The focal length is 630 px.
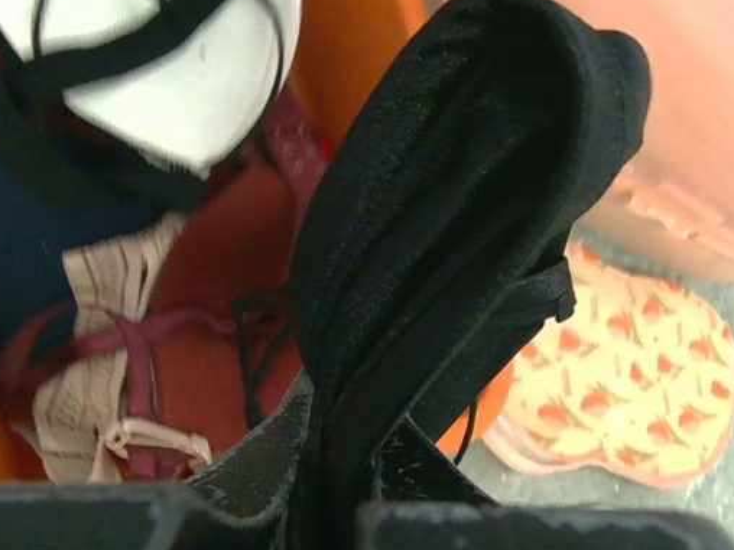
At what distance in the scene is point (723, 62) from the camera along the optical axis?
0.33m

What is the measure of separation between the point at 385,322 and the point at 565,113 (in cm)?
4.1

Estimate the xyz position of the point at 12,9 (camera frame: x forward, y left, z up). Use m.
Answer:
(0.250, 0.139, 0.104)

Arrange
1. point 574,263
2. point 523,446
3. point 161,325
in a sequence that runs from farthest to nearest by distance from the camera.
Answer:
point 574,263
point 523,446
point 161,325

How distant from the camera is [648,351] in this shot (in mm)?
535

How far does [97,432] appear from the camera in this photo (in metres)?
0.28

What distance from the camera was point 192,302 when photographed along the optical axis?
29.9 cm

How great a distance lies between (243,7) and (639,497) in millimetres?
518

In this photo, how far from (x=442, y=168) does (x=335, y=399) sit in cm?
4.0

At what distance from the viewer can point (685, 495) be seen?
0.59 meters

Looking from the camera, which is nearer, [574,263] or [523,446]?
[523,446]

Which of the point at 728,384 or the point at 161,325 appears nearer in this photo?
the point at 161,325

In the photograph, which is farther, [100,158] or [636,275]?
[636,275]

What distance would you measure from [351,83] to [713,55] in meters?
0.20

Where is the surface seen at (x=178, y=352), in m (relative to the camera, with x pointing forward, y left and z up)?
(0.293, 0.088, -0.037)

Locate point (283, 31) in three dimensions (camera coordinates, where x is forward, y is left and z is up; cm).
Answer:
(29.6, 3.9, 11.3)

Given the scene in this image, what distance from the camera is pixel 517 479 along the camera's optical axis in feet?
1.59

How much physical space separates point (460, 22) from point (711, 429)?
585 millimetres

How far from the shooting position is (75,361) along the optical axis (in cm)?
28.4

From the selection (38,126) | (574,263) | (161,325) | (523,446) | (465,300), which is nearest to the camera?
(465,300)

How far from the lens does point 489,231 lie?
0.09 m

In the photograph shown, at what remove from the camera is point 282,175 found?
316 mm

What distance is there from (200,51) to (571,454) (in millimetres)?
385
